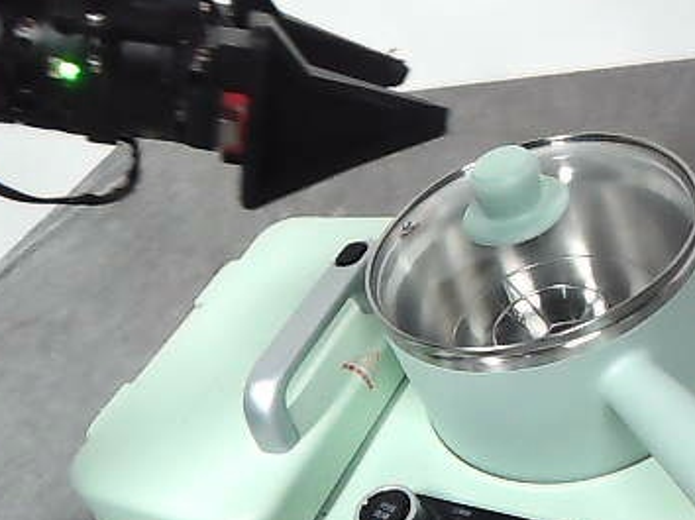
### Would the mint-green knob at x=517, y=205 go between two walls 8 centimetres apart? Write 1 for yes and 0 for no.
1

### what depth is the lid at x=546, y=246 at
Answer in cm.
about 41.5 centimetres

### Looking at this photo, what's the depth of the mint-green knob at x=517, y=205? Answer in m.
about 0.383 metres

